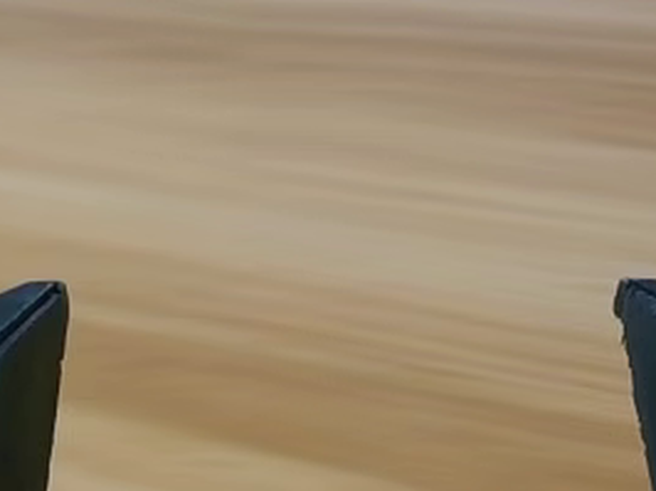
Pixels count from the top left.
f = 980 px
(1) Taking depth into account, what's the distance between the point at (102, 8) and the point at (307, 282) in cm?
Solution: around 22 centimeters
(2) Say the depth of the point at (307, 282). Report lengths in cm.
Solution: around 27 centimeters
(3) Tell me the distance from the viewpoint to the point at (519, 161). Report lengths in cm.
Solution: around 32 centimeters
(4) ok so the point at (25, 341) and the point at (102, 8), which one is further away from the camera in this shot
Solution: the point at (102, 8)
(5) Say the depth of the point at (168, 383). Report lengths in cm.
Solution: around 24 centimeters
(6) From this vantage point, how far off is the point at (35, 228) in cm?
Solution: around 30 centimeters
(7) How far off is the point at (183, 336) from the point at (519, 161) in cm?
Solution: around 13 centimeters
